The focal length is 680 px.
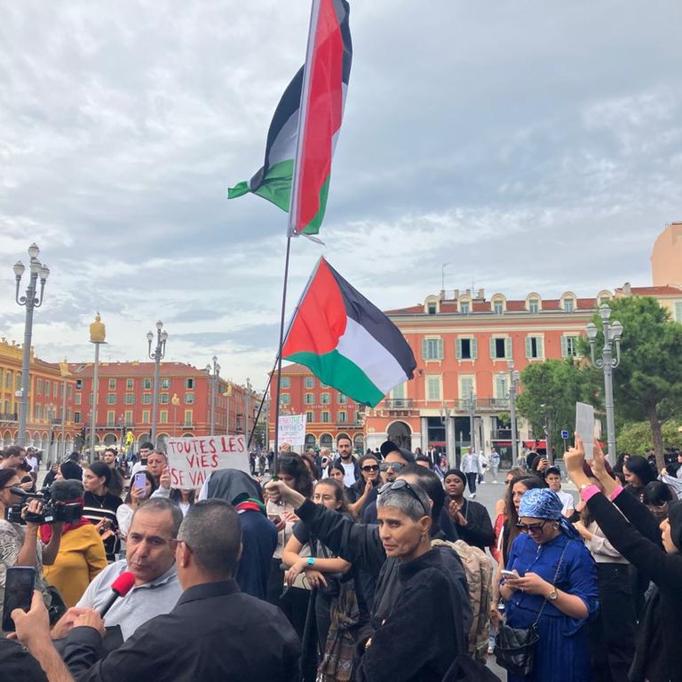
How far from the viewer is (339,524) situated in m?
4.05

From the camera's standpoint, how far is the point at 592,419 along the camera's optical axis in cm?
441

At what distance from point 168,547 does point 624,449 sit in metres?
34.2

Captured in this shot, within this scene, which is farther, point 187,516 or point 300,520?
point 300,520

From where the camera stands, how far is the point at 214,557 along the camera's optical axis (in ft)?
8.09

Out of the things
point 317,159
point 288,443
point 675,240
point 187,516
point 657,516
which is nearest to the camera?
point 187,516

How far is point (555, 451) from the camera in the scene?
4925 centimetres

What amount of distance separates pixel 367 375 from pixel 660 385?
24.6m

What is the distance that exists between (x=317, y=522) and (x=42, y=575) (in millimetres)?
1574

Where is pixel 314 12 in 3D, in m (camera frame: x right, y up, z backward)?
(-0.28, 3.37, -7.04)

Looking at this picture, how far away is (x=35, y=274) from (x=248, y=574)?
14863 mm

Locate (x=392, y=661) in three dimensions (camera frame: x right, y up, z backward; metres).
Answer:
(0.20, -1.27, -2.71)

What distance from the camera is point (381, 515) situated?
126 inches

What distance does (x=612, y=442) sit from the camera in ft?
59.6

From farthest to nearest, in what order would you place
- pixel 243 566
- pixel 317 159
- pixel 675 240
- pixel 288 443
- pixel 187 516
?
pixel 675 240 > pixel 288 443 > pixel 317 159 > pixel 243 566 > pixel 187 516

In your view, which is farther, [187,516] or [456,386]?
[456,386]

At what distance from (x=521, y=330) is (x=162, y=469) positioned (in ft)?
179

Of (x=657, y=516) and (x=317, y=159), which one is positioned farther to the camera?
(x=317, y=159)

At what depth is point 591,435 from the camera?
4.14 meters

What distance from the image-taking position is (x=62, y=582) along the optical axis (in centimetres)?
432

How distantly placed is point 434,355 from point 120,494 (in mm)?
52920

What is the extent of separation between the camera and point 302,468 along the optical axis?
5.79 meters

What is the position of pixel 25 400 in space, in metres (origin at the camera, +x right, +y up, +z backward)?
(-7.85, -1.48, -17.06)
